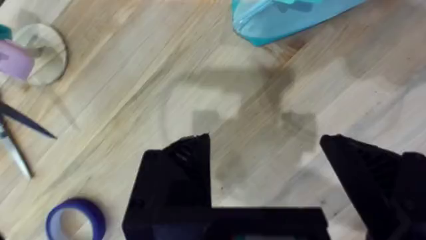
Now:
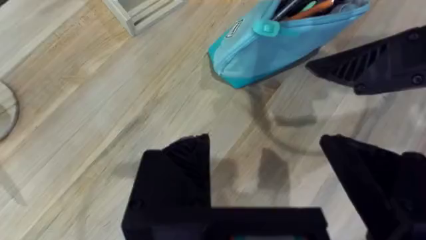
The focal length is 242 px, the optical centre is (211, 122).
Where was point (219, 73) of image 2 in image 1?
[238, 31]
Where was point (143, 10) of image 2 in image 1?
out of view
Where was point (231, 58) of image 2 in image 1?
[247, 21]
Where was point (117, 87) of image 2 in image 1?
[145, 38]
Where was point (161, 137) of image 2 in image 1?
[181, 87]
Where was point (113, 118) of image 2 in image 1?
[141, 67]
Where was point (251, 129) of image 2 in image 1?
[264, 89]
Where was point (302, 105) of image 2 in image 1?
[324, 68]
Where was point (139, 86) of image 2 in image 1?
[164, 37]
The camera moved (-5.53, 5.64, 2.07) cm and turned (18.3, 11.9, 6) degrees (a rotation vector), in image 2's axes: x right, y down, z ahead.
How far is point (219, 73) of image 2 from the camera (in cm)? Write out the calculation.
Same point in image 1: (238, 31)
Lens distortion: small
With the camera's turn undone = (238, 31) rotated by (-18.3, -11.9, -6) degrees = (182, 113)
Shift in y = 113 - 73 = 40 px
Pixels from centre = 113 - 122 = -9 px
Depth = (focal length × move down - pixels from centre × move ahead) / shift = (242 × 5.64 - (-9) × 2.07) / 40 = (1364.88 - (-18.63)) / 40 = 1383.51 / 40 = 34.6 cm
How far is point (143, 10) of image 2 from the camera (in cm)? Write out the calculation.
Same point in image 1: out of view, so can't triangulate
Depth ≈ 37.2 cm
